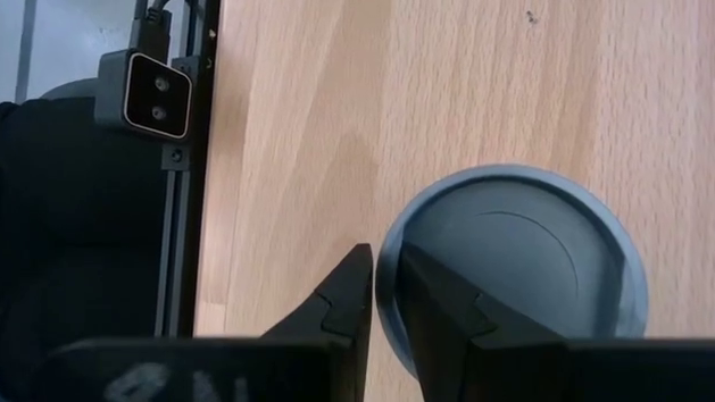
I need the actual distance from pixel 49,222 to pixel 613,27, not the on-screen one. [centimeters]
55.1
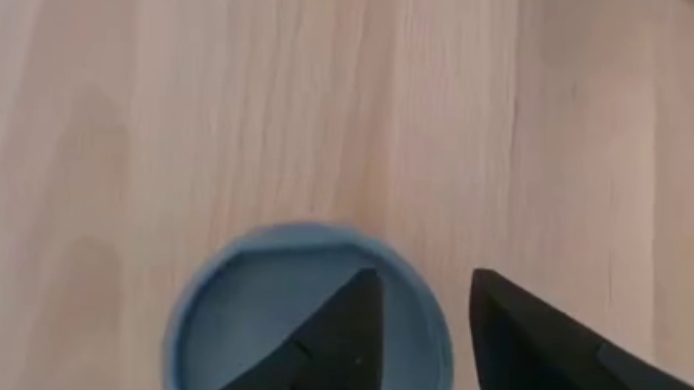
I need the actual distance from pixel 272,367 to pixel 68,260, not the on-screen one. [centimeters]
13.7
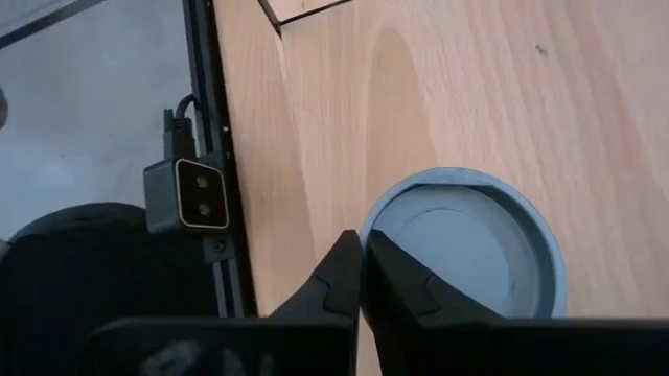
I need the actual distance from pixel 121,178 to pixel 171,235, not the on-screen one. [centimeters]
140.4
